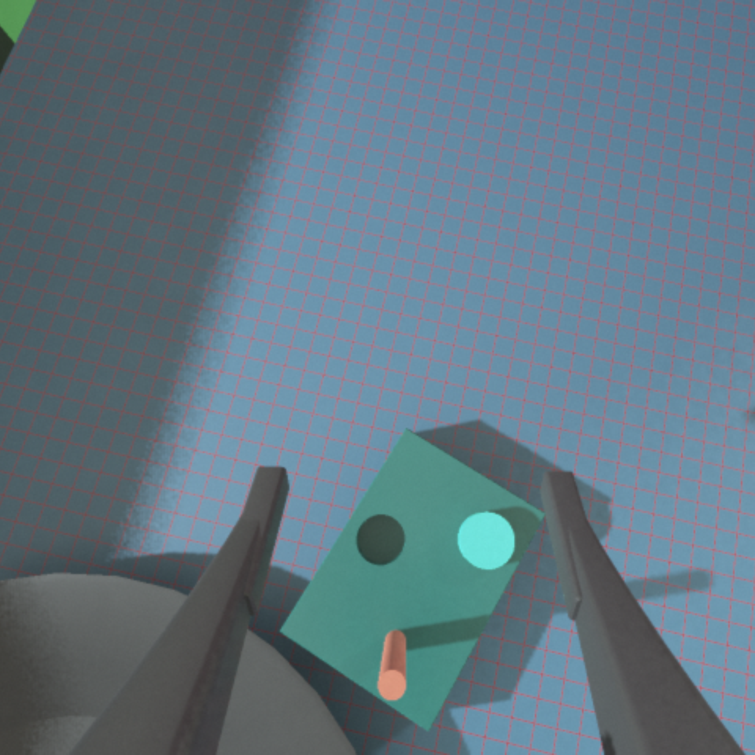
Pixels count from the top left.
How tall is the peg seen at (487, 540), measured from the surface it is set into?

8 mm.

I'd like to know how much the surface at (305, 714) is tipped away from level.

20 deg.

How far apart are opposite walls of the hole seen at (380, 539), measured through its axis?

19 mm.

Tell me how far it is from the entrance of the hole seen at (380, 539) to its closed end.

12 mm.

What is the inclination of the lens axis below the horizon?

76 deg.

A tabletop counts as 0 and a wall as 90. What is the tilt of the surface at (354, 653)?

0 deg.

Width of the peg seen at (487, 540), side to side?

21 mm.

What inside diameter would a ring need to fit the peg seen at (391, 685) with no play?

8 mm.

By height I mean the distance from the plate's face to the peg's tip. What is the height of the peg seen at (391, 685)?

54 mm.

